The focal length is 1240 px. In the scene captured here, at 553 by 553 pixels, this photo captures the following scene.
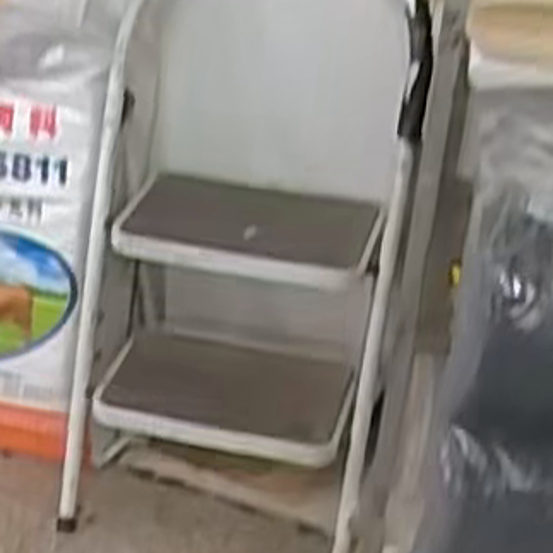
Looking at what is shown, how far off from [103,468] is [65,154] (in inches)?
19.99

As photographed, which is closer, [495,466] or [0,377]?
[495,466]

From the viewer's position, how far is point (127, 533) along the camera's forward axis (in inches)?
70.84

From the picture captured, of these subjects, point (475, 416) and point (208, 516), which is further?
point (208, 516)

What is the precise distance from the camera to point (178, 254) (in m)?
1.683

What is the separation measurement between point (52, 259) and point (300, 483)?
488 mm

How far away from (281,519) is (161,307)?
0.366m

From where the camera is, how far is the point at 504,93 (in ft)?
4.281

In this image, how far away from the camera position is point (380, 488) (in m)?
1.686

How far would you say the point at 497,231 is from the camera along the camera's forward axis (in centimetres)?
107.6

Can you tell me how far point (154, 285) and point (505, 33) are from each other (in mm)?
718

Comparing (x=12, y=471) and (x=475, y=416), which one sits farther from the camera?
(x=12, y=471)

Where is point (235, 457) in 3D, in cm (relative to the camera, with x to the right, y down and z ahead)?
(-6.1, 26.8, 181.7)

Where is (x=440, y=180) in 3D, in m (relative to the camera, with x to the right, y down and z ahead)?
(0.197, -0.114, 1.511)

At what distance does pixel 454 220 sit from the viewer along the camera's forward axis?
1.526m

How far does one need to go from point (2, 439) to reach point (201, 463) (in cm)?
31.4

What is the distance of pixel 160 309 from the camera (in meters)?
1.838

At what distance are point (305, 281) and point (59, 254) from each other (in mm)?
364

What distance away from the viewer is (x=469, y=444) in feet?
3.720

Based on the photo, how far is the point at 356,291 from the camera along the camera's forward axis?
1.691 meters

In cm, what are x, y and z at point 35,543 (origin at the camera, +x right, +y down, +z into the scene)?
(-35.3, 39.0, 177.7)
